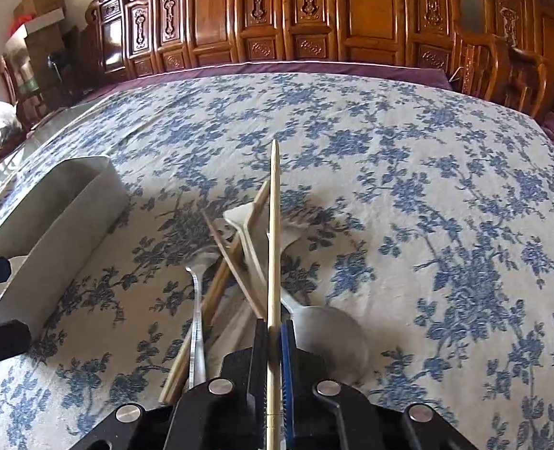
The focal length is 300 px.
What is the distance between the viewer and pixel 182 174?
31.3 centimetres

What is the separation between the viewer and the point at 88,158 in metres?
0.282

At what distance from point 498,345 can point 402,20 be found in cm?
115.3

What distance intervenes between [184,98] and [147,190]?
0.301 meters

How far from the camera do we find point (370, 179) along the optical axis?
26.9 centimetres

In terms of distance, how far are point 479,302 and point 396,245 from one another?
3.02 inches

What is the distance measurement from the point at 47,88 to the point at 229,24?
1.191 m

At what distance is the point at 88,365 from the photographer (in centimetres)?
16.1

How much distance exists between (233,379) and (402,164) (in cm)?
27.3

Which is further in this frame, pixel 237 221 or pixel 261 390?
pixel 237 221

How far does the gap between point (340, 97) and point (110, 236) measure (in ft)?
1.231

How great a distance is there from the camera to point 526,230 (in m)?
0.203

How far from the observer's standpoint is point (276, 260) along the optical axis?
0.144 meters

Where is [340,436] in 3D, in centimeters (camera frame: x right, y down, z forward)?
(1.6, 5.0, 5.6)

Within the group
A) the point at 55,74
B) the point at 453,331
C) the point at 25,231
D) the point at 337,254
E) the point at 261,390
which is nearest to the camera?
the point at 261,390

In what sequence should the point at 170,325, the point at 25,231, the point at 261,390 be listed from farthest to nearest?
1. the point at 25,231
2. the point at 170,325
3. the point at 261,390

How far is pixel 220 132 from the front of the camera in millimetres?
377

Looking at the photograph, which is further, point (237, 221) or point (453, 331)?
point (237, 221)

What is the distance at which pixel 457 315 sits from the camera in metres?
0.162

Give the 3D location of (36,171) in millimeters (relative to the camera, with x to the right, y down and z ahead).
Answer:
(-475, -121, 437)

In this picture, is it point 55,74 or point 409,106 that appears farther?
point 55,74

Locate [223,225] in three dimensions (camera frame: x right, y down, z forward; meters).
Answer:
(-0.045, 0.000, 0.245)

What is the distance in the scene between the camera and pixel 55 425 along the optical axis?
12.6 centimetres
